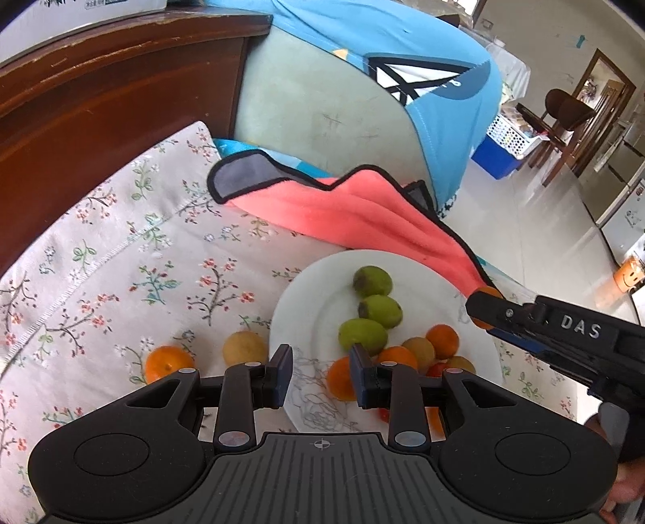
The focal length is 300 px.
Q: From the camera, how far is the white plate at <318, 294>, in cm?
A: 23.9 cm
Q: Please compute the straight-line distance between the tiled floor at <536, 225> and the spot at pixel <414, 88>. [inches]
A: 58.4 in
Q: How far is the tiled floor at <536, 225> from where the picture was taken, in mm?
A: 1313 mm
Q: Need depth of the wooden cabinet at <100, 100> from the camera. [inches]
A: 6.5 in
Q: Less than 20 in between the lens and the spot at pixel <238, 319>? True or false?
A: true
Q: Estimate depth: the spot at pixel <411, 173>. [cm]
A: 33.6 cm
